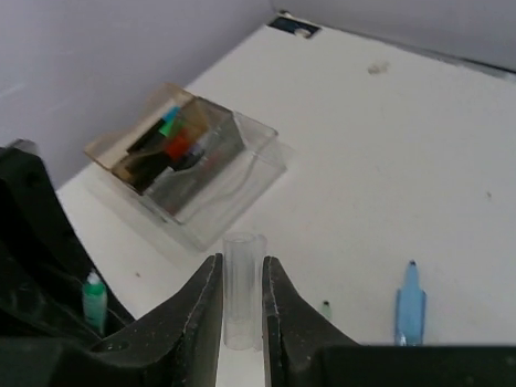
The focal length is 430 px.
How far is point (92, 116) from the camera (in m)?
0.70
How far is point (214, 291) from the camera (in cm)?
11.6
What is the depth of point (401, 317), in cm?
39.4
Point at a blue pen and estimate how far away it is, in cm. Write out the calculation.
Pixel: (410, 310)
Endpoints: (396, 303), (425, 304)
Size in pixels = √((425 − 396)² + (304 − 303)²) = 29 px
Real size ≈ 2.6 cm
Depth = focal length × real size / size in pixels = 430 × 2.6 / 29 = 38.6 cm
